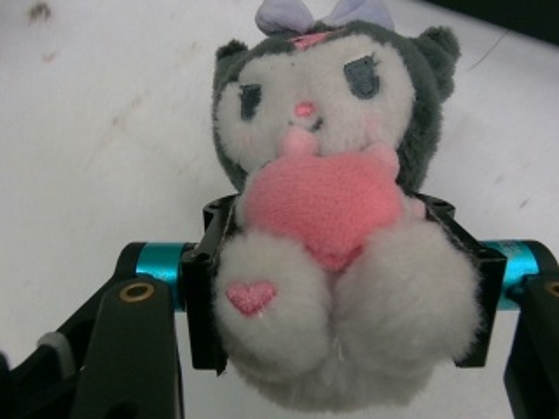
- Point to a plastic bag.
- I can't spot any plastic bag.
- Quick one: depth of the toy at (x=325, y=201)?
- 0.068m
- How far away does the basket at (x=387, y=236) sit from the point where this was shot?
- I don't see any basket in this image.
